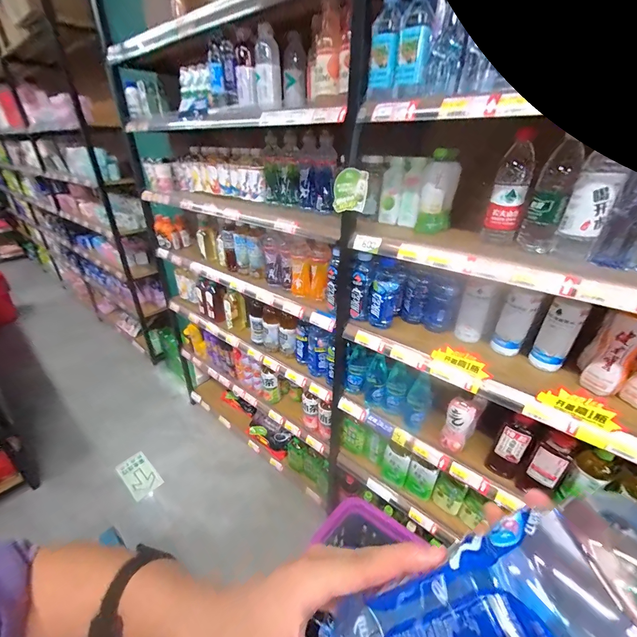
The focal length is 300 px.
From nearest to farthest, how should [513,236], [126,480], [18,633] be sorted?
[18,633], [513,236], [126,480]

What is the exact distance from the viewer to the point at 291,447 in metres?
1.594

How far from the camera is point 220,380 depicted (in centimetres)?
169.1

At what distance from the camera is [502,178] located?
623 millimetres

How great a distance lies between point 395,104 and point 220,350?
1.374m

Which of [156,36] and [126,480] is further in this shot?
[126,480]

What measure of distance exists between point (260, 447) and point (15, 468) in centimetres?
119.3

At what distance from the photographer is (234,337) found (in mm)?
1438

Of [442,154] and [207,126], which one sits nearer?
[442,154]

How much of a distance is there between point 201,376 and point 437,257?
6.313 ft

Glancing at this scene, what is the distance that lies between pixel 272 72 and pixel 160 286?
193.9 centimetres

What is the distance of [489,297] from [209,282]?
3.822 ft

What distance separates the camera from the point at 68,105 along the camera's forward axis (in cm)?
169.5

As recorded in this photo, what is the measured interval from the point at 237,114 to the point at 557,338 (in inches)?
41.30

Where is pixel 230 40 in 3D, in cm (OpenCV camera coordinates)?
(-22.7, -72.2, 79.0)

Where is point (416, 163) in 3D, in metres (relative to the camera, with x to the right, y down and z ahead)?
(0.245, -0.386, 0.758)

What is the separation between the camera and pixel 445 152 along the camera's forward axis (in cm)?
69.0

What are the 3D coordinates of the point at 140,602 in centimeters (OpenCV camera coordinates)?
(-14.4, 22.9, 24.5)

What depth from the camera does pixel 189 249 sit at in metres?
1.541

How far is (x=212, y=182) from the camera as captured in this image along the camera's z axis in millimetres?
1242

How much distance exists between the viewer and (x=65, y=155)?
6.118ft

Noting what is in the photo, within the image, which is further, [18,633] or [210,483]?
[210,483]

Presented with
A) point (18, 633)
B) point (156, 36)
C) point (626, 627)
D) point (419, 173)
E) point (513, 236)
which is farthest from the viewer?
point (156, 36)
